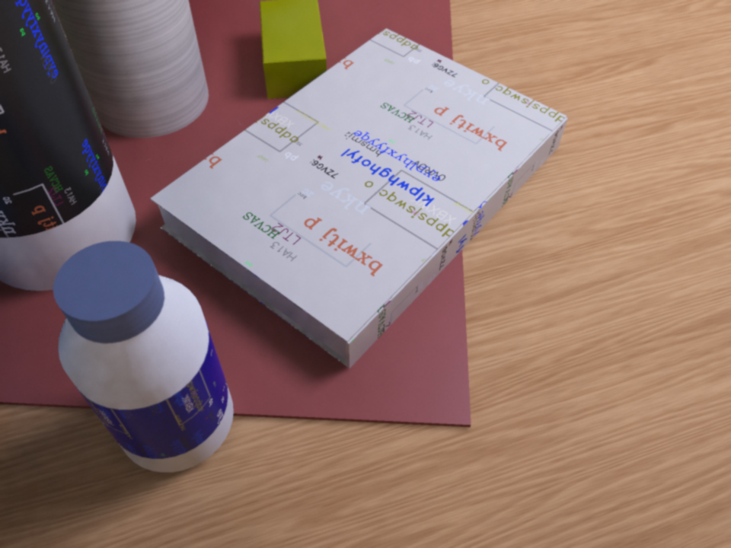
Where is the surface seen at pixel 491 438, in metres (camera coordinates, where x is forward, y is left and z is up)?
(0.281, -0.053, -0.069)

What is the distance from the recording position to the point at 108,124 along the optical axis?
38.3 cm

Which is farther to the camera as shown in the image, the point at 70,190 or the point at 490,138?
the point at 490,138

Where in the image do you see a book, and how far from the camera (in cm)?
(360, 188), 33.1 cm

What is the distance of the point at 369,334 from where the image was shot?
294 millimetres

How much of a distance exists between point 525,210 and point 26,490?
0.879ft

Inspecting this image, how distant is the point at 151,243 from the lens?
338 mm

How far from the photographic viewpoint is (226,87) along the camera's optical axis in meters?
0.412

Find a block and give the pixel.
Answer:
(291,46)

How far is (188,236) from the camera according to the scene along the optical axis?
33.1 cm

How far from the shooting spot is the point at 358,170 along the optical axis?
33.9cm

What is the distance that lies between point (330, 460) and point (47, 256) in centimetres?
15.7

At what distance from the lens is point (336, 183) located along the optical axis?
13.12 inches

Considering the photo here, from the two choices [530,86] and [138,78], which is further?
[530,86]

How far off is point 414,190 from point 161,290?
15.7cm

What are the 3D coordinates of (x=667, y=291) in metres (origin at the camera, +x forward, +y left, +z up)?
(0.327, -0.148, -0.008)

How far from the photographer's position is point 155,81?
358 mm

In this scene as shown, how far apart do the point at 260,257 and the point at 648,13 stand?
1.130 ft

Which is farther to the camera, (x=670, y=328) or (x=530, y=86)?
(x=530, y=86)
